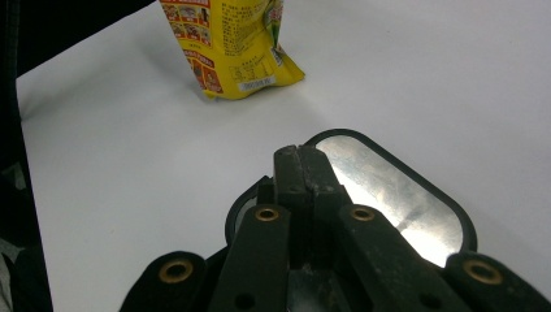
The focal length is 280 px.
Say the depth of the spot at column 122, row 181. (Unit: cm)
25.4 centimeters
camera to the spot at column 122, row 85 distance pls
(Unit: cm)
33.0 centimeters
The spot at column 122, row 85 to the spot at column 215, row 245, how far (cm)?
23.7 centimeters
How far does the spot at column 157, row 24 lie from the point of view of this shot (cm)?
38.9 centimeters
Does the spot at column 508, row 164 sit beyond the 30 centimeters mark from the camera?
no
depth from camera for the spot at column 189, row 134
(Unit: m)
0.266 meters
